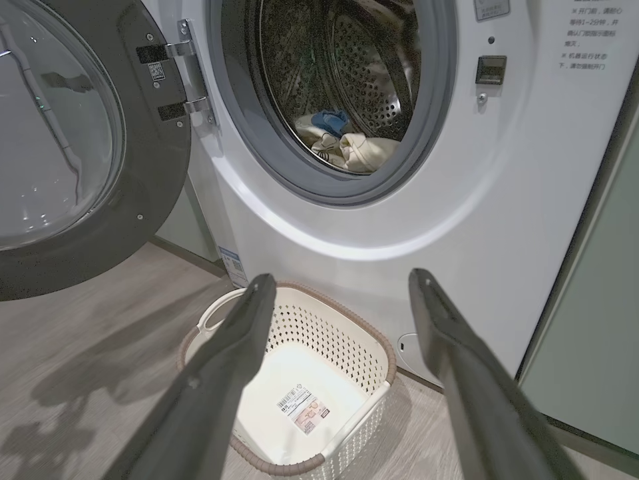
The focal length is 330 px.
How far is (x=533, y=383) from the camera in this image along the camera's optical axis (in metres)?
0.39

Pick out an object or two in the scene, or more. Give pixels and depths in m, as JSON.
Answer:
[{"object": "clothes", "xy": [351, 148], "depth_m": 0.479}, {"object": "hinge", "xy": [193, 71], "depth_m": 0.472}, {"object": "washing machine door", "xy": [148, 201], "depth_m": 0.504}]

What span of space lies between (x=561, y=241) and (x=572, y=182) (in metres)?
0.06

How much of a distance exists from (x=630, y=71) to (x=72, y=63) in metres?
0.54

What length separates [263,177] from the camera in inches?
20.81

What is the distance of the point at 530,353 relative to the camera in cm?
37.6

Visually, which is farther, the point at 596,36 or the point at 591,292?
the point at 591,292

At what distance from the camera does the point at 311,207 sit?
49.8cm

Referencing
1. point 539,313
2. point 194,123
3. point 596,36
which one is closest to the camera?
point 596,36

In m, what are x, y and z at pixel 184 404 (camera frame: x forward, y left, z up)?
(0.064, 0.026, -0.032)

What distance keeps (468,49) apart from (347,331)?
414 mm

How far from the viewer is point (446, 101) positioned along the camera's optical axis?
0.984ft

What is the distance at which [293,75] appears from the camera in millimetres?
512

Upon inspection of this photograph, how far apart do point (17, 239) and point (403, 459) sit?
23.78 inches

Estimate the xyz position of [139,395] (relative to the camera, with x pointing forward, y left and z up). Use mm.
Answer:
(613, 330, -286)

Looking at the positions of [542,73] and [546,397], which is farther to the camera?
[546,397]

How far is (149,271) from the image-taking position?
96.5 cm

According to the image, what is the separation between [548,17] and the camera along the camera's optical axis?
0.21m
